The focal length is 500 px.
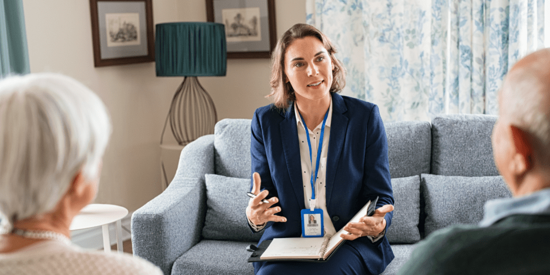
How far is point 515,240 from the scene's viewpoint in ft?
2.25

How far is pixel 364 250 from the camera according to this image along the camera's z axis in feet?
6.13

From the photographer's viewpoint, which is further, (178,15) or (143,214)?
(178,15)

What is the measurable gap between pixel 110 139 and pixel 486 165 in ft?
8.00

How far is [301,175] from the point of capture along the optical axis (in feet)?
6.48

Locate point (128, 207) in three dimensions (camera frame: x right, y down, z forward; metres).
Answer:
(-1.08, 0.51, 3.69)

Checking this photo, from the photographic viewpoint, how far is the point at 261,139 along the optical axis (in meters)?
2.12

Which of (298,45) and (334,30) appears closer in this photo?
(298,45)

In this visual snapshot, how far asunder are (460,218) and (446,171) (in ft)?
0.81

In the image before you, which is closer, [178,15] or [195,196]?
[195,196]

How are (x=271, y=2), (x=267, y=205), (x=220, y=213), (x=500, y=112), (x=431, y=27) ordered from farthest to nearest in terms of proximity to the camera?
(x=271, y=2) > (x=431, y=27) > (x=220, y=213) > (x=267, y=205) > (x=500, y=112)

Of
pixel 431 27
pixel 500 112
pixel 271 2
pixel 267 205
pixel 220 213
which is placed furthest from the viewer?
pixel 271 2

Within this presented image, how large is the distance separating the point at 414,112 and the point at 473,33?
0.58 m

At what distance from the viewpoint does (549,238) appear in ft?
2.20

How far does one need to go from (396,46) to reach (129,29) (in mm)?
1848

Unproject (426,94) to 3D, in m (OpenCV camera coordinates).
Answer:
(0.94, -0.27, 3.08)

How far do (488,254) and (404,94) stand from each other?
2529 millimetres

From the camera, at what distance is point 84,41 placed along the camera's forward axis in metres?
3.24

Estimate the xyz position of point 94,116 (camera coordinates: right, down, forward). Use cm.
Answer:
(-29, -3, 79)

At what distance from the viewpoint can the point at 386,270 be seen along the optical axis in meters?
1.97

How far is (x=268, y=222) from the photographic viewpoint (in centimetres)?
210

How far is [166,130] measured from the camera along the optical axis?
4004mm

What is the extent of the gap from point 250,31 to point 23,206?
315cm
